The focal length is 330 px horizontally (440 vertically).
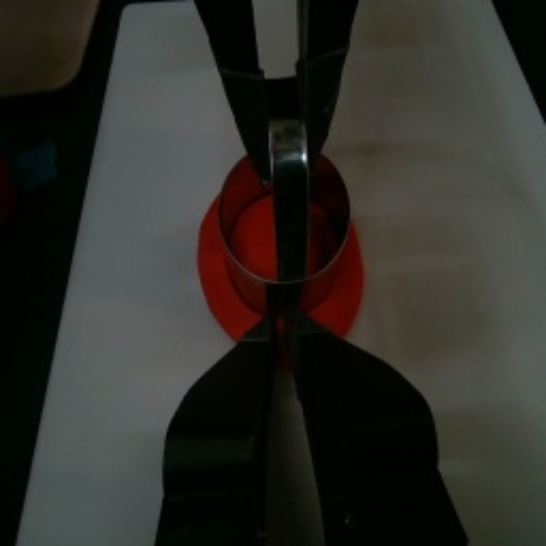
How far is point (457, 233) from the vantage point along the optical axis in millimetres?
174

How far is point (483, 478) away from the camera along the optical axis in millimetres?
134

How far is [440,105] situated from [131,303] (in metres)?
0.199

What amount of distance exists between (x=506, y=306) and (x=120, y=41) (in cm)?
26.5

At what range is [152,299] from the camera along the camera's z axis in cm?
16.4

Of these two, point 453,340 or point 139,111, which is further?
point 139,111

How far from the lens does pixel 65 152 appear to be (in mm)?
195

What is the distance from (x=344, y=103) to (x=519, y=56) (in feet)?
0.408

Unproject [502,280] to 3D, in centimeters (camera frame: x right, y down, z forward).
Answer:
(11.3, 0.1, 16.4)

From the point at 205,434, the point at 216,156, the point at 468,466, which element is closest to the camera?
the point at 205,434

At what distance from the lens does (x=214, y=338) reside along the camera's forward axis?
155 millimetres

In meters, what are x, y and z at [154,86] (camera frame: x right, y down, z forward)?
(-0.078, -0.093, 0.214)

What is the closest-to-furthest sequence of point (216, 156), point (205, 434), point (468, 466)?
point (205, 434) < point (468, 466) < point (216, 156)

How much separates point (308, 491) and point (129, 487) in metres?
0.073

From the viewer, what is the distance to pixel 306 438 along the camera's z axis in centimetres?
13.9

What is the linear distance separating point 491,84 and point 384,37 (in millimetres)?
72

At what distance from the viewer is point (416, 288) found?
0.163m

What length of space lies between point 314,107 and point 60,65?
0.190 metres

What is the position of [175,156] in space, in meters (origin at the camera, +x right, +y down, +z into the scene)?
(-0.058, -0.053, 0.195)

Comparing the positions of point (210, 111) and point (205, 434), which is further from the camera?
point (210, 111)

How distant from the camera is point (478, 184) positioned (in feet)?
0.603

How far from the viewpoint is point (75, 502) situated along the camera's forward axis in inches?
5.27

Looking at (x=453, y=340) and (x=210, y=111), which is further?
(x=210, y=111)
